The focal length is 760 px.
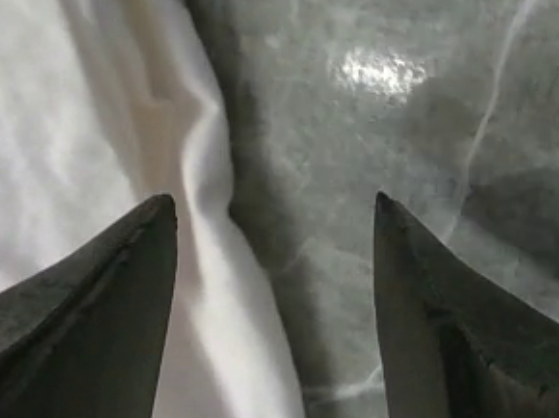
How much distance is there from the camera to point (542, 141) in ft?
0.442

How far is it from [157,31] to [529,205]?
9.5 centimetres

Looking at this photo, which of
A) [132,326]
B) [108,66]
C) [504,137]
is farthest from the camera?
[108,66]

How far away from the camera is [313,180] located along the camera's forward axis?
0.591 feet

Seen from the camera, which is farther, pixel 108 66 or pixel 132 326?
pixel 108 66

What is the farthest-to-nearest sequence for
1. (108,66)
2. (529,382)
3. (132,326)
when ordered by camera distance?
(108,66)
(132,326)
(529,382)

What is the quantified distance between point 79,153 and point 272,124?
47mm

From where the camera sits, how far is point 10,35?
17.4 cm

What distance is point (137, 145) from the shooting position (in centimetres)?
18.4

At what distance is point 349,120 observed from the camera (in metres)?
0.165

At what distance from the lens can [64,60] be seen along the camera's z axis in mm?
173

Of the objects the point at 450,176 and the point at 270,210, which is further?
the point at 270,210

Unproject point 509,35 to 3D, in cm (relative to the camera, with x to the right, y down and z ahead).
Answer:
(4.1, -3.1, 13.2)

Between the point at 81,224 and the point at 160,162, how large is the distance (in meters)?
0.026

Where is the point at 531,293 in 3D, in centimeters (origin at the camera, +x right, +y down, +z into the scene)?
(4.9, 1.6, 14.9)

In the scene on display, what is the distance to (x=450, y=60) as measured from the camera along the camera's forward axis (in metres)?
0.142

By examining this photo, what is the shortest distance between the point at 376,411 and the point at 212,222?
0.062 metres

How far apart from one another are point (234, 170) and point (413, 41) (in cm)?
6.9

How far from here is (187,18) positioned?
183 mm

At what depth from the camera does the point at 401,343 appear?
0.348 ft

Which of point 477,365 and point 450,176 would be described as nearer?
point 477,365

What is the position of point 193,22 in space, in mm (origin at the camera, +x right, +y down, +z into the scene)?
(-22, -48, 190)
